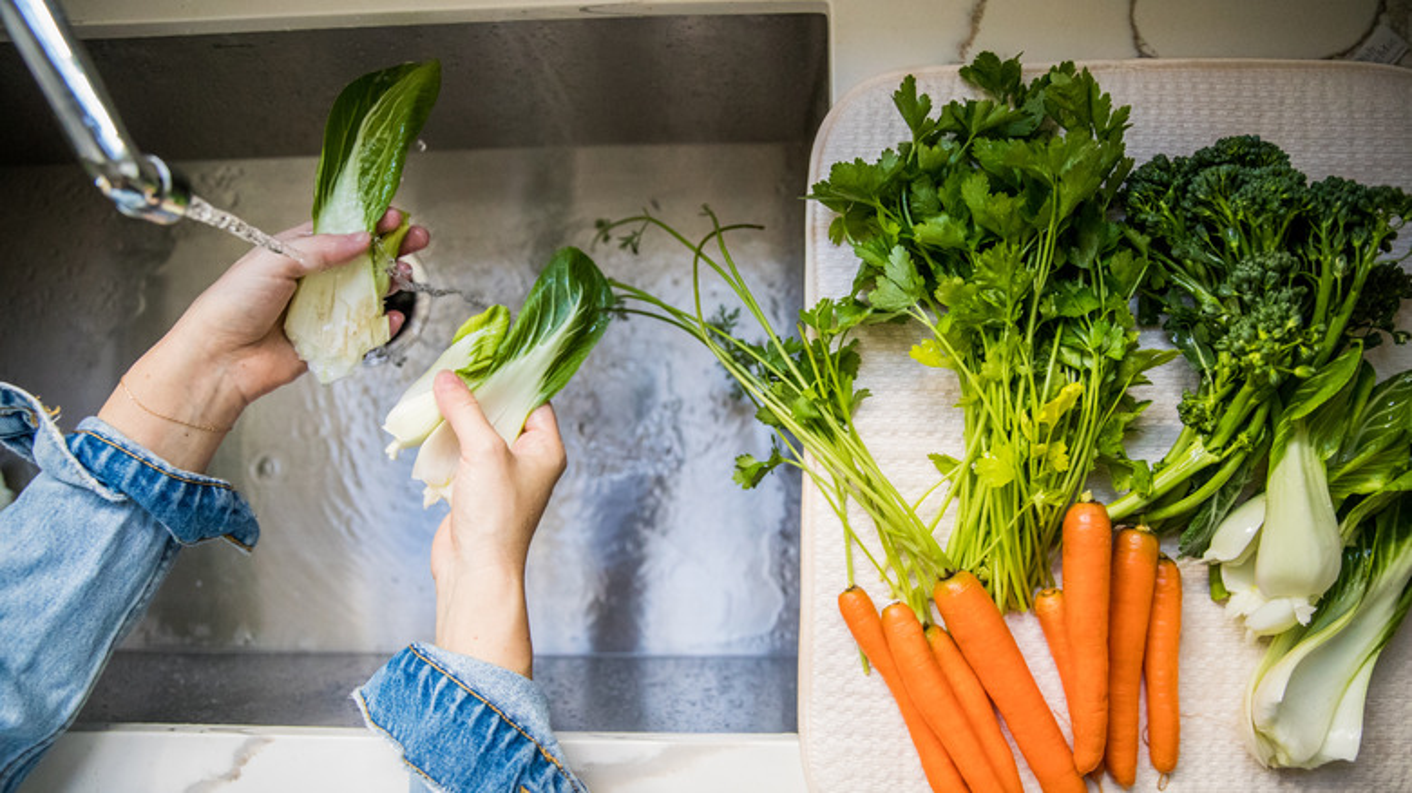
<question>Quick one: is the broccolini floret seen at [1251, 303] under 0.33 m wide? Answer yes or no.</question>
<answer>Yes.</answer>
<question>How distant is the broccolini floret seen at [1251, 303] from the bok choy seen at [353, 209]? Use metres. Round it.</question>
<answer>0.51 m or so.</answer>
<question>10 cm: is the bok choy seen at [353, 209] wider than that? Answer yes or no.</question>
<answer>No.</answer>
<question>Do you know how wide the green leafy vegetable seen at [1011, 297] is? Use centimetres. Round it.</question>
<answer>Maybe 16 cm.</answer>
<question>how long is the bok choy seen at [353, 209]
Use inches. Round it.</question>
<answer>Around 7 in, longest side.</answer>
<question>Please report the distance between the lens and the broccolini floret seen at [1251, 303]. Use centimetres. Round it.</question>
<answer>Around 55 cm.</answer>
